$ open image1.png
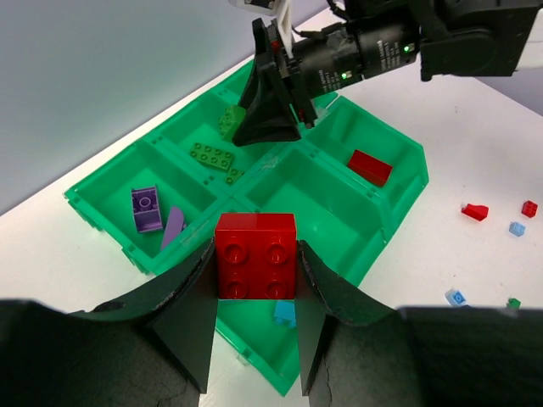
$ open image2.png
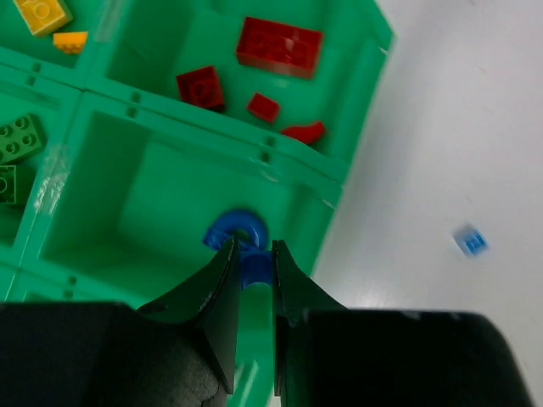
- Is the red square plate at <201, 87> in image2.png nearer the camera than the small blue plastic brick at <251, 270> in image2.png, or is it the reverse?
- the small blue plastic brick
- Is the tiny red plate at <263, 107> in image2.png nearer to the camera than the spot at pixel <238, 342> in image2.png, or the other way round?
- the spot at pixel <238, 342> in image2.png
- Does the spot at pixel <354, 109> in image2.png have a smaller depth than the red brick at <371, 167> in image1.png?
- yes
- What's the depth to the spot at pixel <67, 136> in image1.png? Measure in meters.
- 0.436 m
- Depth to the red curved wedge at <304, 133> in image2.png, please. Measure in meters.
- 0.260 m
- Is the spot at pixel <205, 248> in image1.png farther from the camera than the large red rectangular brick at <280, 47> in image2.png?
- no
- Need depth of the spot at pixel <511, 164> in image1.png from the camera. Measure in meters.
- 0.576 m
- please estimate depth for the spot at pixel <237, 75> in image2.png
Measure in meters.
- 0.278 m
